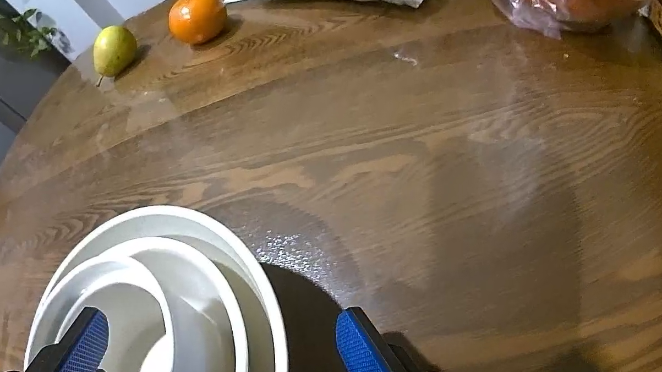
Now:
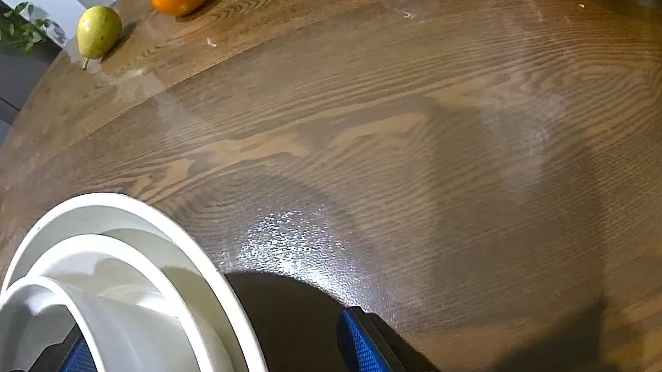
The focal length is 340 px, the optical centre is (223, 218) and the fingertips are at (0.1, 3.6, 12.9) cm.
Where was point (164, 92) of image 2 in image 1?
[180, 118]
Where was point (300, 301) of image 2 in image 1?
[301, 311]
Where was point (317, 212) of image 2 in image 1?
[318, 236]
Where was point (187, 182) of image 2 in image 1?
[203, 204]
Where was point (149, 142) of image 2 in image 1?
[166, 165]
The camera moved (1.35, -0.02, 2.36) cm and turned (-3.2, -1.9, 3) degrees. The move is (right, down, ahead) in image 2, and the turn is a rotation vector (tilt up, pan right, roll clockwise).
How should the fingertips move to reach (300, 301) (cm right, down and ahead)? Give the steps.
In image 1: (301, 311)
Lens distortion: too large to triangulate
Depth by eye ≈ 13.2 cm
Right of the camera = (x − centre x) × depth / focal length = (300 − 223) × 13.2 / 340 = 3.0 cm
Down from the camera = (y − centre y) × depth / focal length = (301 − 218) × 13.2 / 340 = 3.2 cm
Offset = (right, down, depth) − fingertips = (3.0, 3.2, 13.2) − (0.1, 3.6, 12.9) = (2.9, -0.4, 0.3) cm
Between the fingers? maybe
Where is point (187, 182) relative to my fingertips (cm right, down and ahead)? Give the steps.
In image 1: (203, 204)
Lens distortion: small
Corrected for the turn = (203, 204) rotated by (3.2, 1.9, -3) degrees = (213, 186)
Disparity in x = 213 − 187 = 26 px
Pixels from centre = 213 − 223 = -10 px
Depth = (focal length × move right − pixels from centre × move ahead) / disparity = (340 × 1.35 − (-10) × 2.36) / 26 = (459 − (-23.6)) / 26 = 482.6 / 26 = 18.6 cm
Right of the camera = (x − centre x) × depth / focal length = (187 − 223) × 18.6 / 340 = -2.0 cm
Down from the camera = (y − centre y) × depth / focal length = (182 − 218) × 18.6 / 340 = -2.0 cm
Offset = (right, down, depth) − fingertips = (-2.0, -2.0, 18.6) − (0.1, 3.6, 12.9) = (-2.1, -5.6, 5.7) cm
Between the fingers? no
